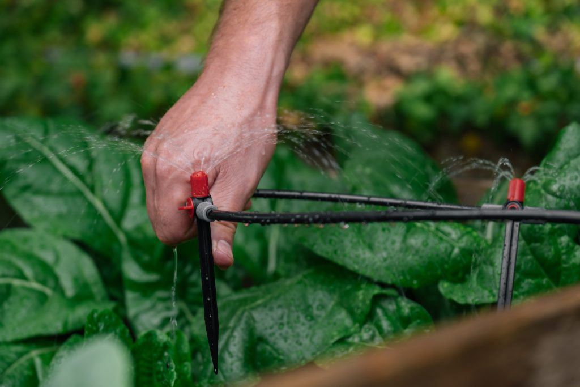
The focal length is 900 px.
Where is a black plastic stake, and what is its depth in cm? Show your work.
Position in the image: (208, 286)
Opposite edges: (202, 199), (216, 373)
Size in pixels = √((216 − 202)² + (373 − 199)²) = 175 px
True size ≈ 12.5 cm
Distance = focal length × true size / size in pixels = 900 × 12.5 / 175 = 64.3 cm
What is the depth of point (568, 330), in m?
0.421
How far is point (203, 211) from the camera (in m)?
0.611
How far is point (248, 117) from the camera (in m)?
0.666
